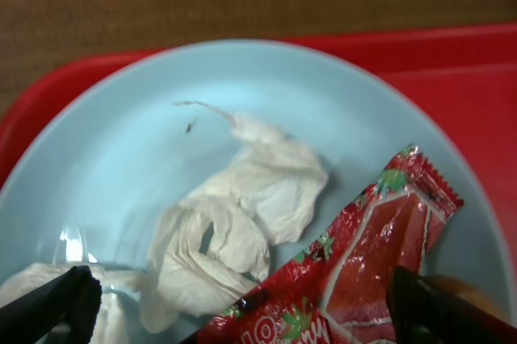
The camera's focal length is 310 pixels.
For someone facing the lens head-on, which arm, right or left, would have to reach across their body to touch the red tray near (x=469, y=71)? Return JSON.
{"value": "right"}
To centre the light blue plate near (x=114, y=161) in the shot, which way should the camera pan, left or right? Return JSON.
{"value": "left"}
